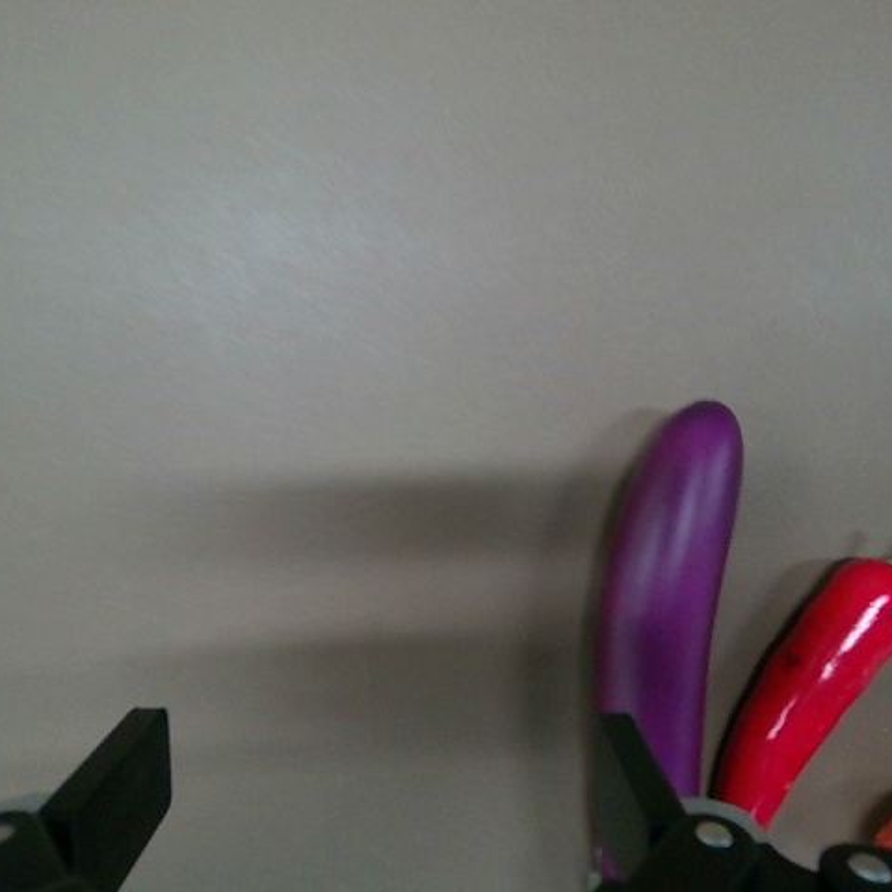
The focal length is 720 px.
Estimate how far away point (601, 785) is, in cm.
14.2
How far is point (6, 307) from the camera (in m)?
0.25
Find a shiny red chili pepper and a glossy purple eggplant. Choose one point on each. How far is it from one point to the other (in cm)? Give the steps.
Shiny red chili pepper: at (863, 617), depth ~ 25.7 cm
Glossy purple eggplant: at (669, 547), depth ~ 24.1 cm
Difference in the image plane ~ 8.1 cm
Depth difference = 25.7 - 24.1 = 1.6 cm
Straight-line distance = sqrt(difference in the image plane**2 + depth difference**2) = sqrt(8.1**2 + 1.6**2) = 8.3 cm
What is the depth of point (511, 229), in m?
0.26
